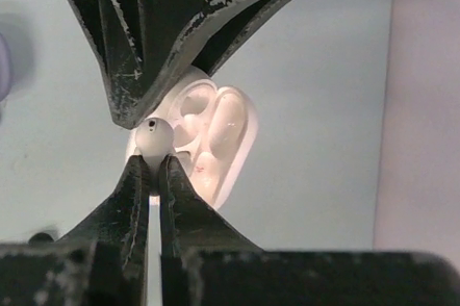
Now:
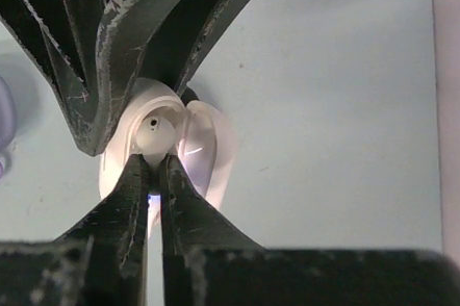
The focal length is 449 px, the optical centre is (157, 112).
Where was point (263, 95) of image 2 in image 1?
[237, 80]
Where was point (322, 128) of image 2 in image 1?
[284, 117]
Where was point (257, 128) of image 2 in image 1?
hidden
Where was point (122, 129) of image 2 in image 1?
moved
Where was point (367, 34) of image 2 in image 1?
[333, 36]
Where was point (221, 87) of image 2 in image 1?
hidden
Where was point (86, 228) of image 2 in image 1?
on the gripper
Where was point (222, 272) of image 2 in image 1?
on the gripper
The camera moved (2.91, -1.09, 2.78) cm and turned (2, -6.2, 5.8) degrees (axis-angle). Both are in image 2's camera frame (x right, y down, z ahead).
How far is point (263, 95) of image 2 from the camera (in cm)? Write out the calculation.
Match in image 1: (237, 80)
Lens distortion: small
With the camera's turn undone = (237, 80) rotated by (-2, 6.2, -5.8) degrees = (285, 85)
Shift in x = 285 - 263 = 22 px
Pixels from centre = 285 - 157 = 128 px
Depth = (focal length * move right - pixels from centre * move ahead) / shift = (449 * 2.91 - 128 * 2.78) / 22 = (1306.59 - 355.84) / 22 = 950.75 / 22 = 43.2 cm
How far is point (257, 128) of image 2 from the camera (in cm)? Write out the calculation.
Match in image 1: hidden, so can't triangulate
Estimated depth: about 43.1 cm
